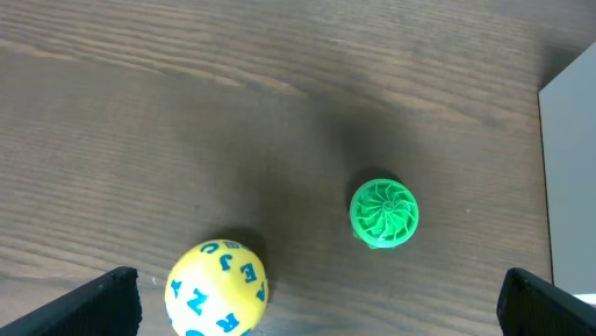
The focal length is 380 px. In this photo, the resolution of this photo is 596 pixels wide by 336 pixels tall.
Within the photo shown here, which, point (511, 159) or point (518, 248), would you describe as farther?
point (511, 159)

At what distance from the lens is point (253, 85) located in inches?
13.68

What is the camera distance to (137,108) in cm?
33.9

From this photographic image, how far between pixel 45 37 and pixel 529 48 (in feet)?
1.557

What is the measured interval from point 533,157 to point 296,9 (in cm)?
26.5

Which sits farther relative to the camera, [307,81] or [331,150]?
[307,81]

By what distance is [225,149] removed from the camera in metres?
0.326

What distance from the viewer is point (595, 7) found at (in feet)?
1.255

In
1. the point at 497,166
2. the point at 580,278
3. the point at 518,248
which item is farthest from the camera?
the point at 497,166

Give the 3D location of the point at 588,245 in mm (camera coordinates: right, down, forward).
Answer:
(202, 54, 252)

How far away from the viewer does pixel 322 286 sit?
28.7cm

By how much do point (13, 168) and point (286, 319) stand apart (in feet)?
0.837

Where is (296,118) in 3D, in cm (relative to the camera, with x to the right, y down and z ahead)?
(-0.1, -4.5, 33.6)

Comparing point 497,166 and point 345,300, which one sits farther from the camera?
point 497,166

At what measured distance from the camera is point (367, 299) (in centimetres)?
28.4

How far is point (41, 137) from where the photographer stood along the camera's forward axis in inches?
12.96

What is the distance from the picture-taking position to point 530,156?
323 millimetres

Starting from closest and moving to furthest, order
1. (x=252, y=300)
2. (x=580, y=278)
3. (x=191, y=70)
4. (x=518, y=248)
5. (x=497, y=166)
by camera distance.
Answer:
(x=252, y=300) → (x=580, y=278) → (x=518, y=248) → (x=497, y=166) → (x=191, y=70)

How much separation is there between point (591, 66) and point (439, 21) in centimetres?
14.9

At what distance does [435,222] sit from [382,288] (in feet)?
0.226

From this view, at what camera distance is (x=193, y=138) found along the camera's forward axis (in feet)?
1.080

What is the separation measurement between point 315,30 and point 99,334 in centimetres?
33.7

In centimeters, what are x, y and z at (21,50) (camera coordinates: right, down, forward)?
(-26.0, -11.1, 36.0)
